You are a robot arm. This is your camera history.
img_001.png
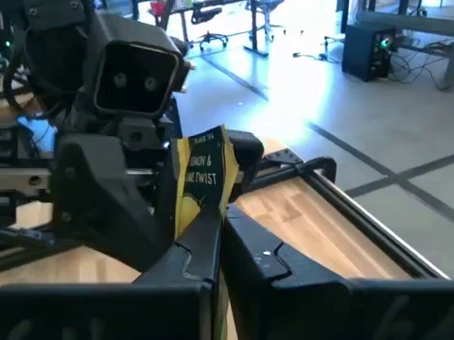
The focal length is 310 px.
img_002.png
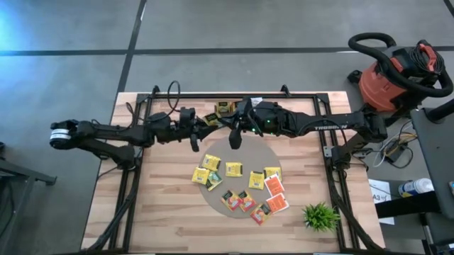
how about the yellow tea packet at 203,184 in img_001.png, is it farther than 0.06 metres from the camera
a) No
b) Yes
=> b
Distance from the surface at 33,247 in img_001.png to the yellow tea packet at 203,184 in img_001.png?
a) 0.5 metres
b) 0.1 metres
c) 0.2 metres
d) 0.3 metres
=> a
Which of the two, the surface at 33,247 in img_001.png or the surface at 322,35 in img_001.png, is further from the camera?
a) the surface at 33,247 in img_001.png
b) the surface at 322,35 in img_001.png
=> b
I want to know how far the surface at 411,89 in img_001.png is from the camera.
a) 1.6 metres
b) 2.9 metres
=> b
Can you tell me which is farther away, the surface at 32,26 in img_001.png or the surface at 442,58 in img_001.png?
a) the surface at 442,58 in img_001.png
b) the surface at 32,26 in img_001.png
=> a
